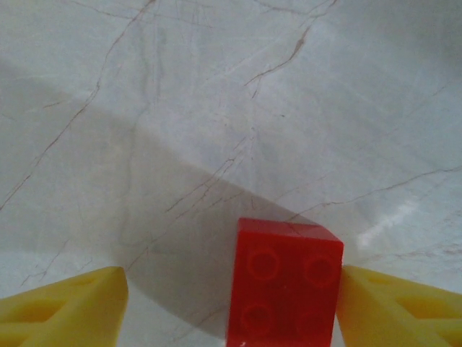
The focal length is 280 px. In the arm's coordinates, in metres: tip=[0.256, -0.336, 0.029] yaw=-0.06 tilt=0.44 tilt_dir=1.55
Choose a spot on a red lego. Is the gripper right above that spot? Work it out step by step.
Red lego: pixel (285, 289)
Spot straight below the gripper: (229, 281)
Error right in the picture ≈ 0.016 m
Error up in the picture ≈ 0.003 m
Picture right, in the arm's axes = (cos(yaw), sin(yaw)) = (cos(-0.06), sin(-0.06)) = (0.998, -0.060)
Picture up, in the arm's axes = (-sin(yaw), cos(yaw)) = (0.060, 0.998)
Move = error right · picture right + error up · picture up = 0.016 · (0.998, -0.060) + 0.003 · (0.060, 0.998) = (0.016, 0.002) m
Goal = tip + move = (0.256, -0.336) + (0.016, 0.002) = (0.272, -0.334) m
Length of the move = √(0.016² + 0.002²) = 0.016 m
Lined up (within 0.02 m)? 0.016 < 0.02, so yes
